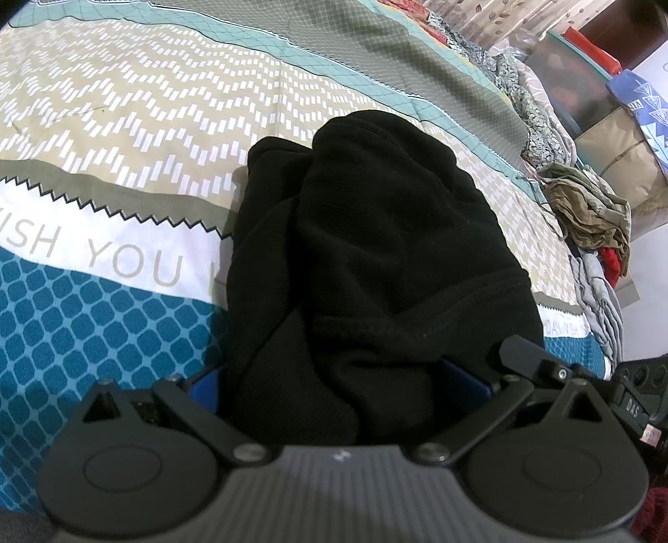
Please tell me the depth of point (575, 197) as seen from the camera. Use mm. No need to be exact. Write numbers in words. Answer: Five hundred thirty-seven millimetres
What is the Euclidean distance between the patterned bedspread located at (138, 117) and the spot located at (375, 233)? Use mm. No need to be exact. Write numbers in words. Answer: One hundred seventy-nine millimetres
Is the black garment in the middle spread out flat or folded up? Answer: Folded up
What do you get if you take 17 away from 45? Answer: 28
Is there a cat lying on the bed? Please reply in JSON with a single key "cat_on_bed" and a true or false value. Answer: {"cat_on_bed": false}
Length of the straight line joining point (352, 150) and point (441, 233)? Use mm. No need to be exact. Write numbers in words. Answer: Sixty millimetres
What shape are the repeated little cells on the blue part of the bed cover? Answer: Roughly hexagonal
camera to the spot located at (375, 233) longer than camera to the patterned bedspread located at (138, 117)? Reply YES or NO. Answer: NO
